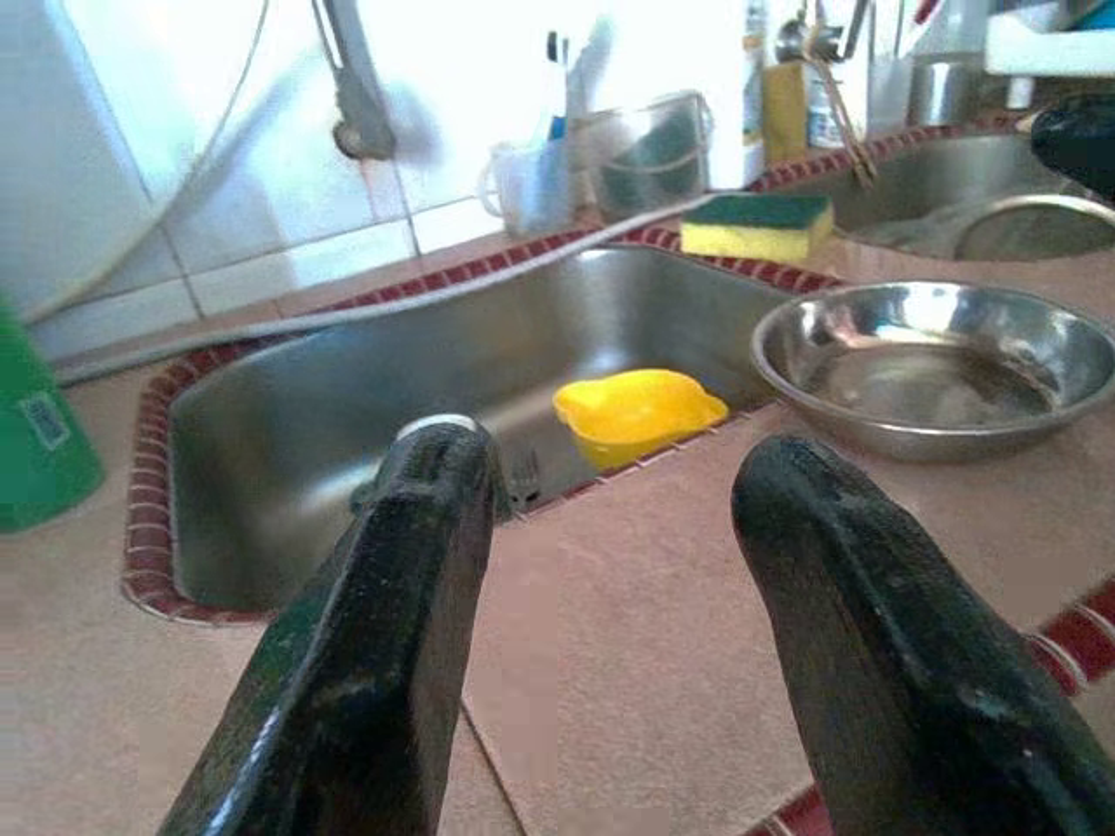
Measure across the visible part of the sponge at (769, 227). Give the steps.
Physical size ≈ 10.8 cm
Opposite edges: (681, 224), (831, 230)
Size in the image = sqrt((831 - 681)^2 + (230 - 224)^2) = 150 px
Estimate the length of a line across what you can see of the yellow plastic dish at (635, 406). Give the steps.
Physical size ≈ 10.5 cm
Opposite edges: (575, 434), (695, 380)
Size in the image = sqrt((695 - 575)^2 + (434 - 380)^2) = 132 px
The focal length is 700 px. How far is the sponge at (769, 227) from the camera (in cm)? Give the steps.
Depth = focal length * physical size / size in the image = 700 * 10.8 / 150 = 50.4 cm
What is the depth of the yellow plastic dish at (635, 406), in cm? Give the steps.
Depth = focal length * physical size / size in the image = 700 * 10.5 / 132 = 55.7 cm
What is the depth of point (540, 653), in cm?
22.3
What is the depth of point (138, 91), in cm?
49.7
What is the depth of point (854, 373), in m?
0.343
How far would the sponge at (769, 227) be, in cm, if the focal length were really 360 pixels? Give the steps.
Depth = focal length * physical size / size in the image = 360 * 10.8 / 150 = 25.9 cm
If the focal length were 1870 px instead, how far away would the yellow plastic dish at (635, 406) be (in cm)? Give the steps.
Depth = focal length * physical size / size in the image = 1870 * 10.5 / 132 = 148.8 cm
